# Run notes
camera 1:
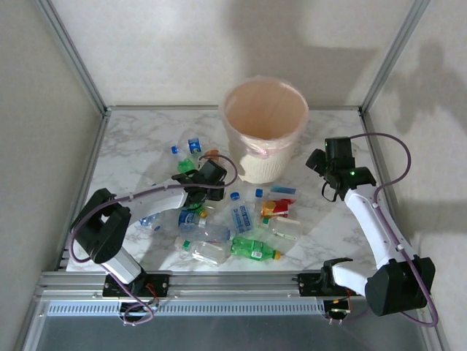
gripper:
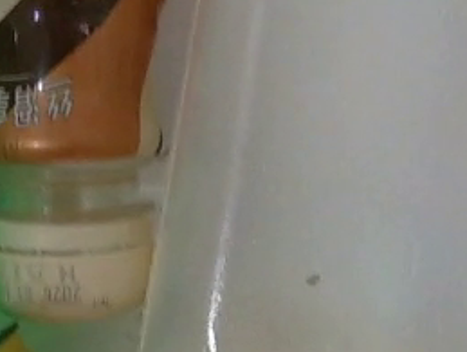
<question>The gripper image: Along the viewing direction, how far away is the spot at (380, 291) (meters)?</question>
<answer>about 0.159 m</answer>
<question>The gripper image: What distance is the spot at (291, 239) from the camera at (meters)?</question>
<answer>about 0.157 m</answer>
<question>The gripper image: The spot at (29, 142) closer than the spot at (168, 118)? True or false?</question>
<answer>true</answer>
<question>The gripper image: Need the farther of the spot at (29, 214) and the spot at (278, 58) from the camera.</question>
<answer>the spot at (278, 58)</answer>
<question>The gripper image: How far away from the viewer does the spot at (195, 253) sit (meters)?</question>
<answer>about 0.154 m</answer>
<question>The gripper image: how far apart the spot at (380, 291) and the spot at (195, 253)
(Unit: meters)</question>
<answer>about 0.041 m</answer>
